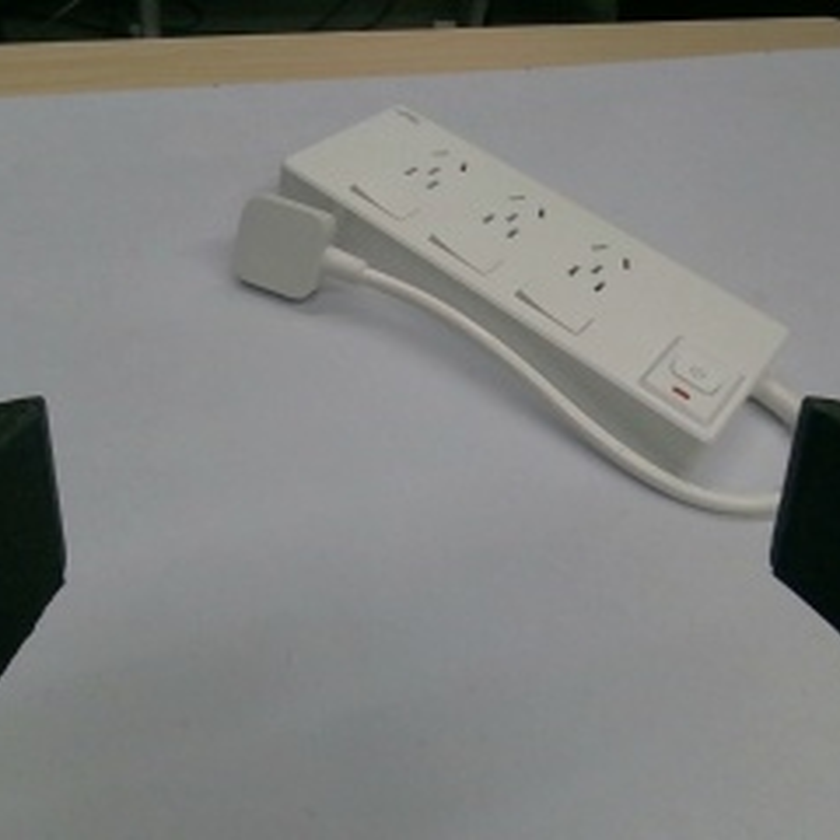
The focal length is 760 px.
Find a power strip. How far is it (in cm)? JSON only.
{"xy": [652, 348], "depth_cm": 29.2}
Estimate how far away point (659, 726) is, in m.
0.224
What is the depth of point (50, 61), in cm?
44.3
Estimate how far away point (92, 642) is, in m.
0.217
